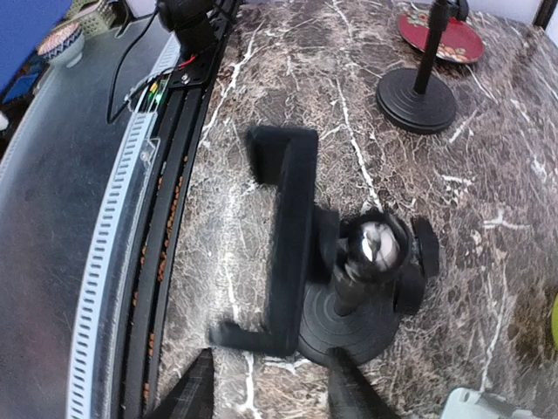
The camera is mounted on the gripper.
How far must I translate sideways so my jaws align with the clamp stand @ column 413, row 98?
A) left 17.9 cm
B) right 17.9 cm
B
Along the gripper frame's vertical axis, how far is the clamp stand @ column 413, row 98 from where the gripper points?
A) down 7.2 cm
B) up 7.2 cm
B
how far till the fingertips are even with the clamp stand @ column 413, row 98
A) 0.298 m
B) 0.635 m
A
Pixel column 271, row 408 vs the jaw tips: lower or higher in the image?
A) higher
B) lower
B
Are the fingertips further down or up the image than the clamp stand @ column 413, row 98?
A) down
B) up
A
